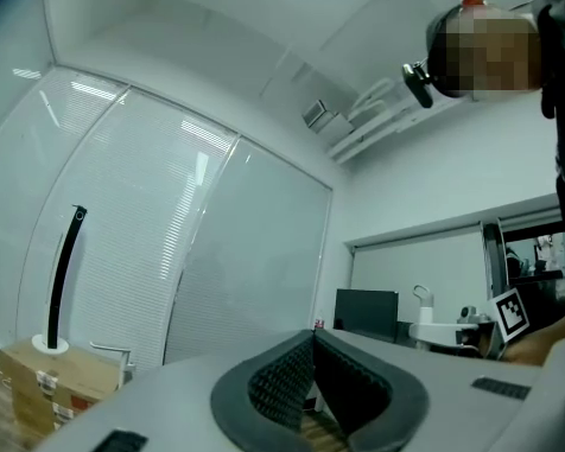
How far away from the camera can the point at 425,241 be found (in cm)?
117.7

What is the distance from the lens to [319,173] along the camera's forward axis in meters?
1.919

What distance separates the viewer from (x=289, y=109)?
6.324ft

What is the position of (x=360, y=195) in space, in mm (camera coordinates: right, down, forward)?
(874, -371, 1915)

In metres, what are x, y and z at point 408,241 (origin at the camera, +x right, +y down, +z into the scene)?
(1.096, 0.112, 1.315)

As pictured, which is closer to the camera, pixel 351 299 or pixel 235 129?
pixel 351 299

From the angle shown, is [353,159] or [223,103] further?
[353,159]

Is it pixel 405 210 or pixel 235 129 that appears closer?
pixel 405 210

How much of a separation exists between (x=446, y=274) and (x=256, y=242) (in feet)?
4.835

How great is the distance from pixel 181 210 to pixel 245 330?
963 mm

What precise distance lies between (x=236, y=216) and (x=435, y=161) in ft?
5.754

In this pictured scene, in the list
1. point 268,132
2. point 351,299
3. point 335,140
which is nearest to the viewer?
point 351,299

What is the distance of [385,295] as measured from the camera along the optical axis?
988mm

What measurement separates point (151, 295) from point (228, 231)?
0.676 meters

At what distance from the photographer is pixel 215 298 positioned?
116.2 cm

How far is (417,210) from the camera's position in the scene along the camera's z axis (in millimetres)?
1218

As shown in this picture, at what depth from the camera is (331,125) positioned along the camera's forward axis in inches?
74.72

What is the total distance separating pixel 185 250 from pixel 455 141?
2.322 m

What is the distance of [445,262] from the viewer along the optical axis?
3.169 feet

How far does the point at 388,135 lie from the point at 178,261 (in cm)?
249.4

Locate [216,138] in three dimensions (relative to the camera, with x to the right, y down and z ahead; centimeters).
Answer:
(-56.4, -74.1, 145.1)

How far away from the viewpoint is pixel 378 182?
1.745 metres

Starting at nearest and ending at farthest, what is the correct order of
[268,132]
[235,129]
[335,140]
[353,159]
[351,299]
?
[351,299] → [235,129] → [268,132] → [335,140] → [353,159]
